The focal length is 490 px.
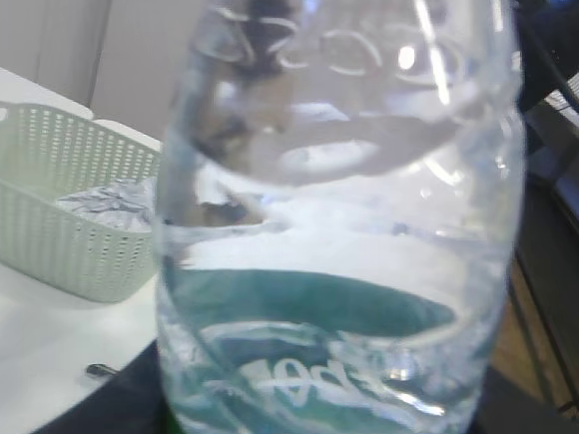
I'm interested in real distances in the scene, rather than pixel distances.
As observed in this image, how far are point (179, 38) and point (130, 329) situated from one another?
148.4 cm

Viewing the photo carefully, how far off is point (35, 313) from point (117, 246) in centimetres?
8.9

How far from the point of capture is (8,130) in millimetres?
496

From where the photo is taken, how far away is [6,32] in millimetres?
1344

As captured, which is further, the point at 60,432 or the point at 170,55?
the point at 170,55

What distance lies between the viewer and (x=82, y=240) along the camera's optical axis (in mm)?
391

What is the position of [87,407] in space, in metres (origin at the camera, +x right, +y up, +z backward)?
(-0.031, -0.029, -0.077)

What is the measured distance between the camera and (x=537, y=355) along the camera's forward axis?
198.8 centimetres

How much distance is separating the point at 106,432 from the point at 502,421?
0.184 ft

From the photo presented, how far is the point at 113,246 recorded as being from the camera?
0.393 m

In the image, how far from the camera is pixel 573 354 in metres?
2.095

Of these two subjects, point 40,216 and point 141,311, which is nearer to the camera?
point 40,216

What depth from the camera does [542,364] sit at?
1.947m

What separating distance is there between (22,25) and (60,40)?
7.44 inches

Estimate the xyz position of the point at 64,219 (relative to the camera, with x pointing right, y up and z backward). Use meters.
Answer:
(-0.173, -0.002, -0.383)

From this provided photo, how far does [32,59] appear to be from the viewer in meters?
1.495

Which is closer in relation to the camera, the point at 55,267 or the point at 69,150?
the point at 55,267
